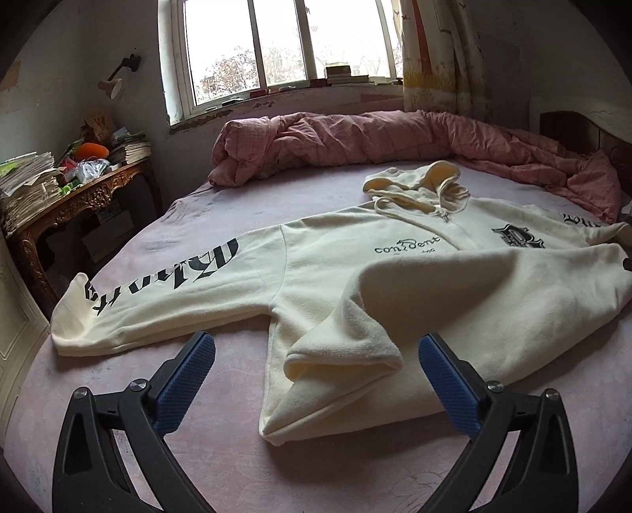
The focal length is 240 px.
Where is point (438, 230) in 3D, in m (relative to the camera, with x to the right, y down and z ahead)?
(0.208, -0.055, 0.367)

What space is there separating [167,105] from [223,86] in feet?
1.119

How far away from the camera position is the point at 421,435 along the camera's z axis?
12.8cm

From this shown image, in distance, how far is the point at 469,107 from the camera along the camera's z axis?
818 mm

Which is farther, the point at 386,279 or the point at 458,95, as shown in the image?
the point at 458,95

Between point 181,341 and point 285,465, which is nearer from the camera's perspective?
point 285,465

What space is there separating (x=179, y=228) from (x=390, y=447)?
610 millimetres

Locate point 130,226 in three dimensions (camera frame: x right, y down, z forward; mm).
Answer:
(-1057, -215, 1095)

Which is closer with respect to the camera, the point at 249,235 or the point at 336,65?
the point at 249,235

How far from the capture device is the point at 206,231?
1.603 ft

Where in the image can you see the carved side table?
[79, 205]

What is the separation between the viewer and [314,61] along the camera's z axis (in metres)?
0.987

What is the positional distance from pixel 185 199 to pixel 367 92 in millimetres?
962

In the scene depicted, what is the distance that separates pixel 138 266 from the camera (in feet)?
1.317

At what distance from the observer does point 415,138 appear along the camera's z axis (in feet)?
2.597

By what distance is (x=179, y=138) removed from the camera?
102.9 centimetres

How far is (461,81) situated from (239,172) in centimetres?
110.7

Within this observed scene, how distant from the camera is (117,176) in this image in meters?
0.790
